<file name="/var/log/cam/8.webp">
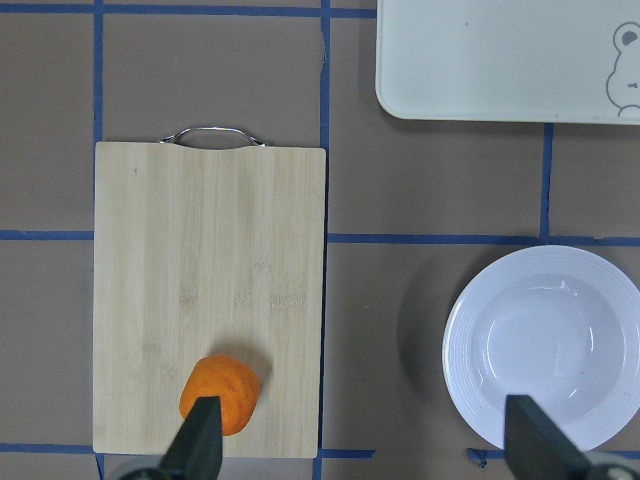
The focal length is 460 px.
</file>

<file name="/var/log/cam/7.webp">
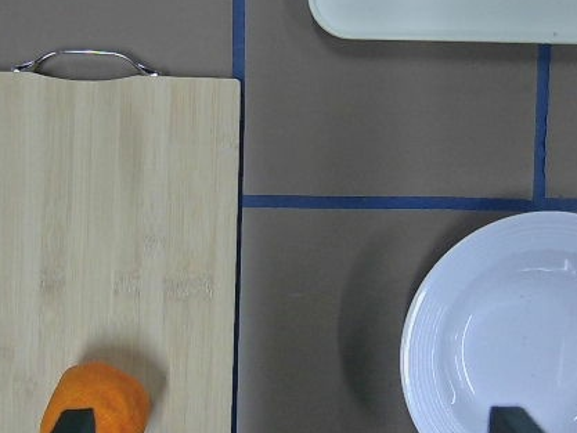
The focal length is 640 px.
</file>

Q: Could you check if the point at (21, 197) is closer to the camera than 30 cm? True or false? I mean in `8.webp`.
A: False.
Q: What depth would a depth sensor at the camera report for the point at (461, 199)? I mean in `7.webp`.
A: The camera is 52.3 cm from the point at (461, 199).
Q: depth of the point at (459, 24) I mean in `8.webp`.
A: Roughly 49.0 cm from the viewpoint.
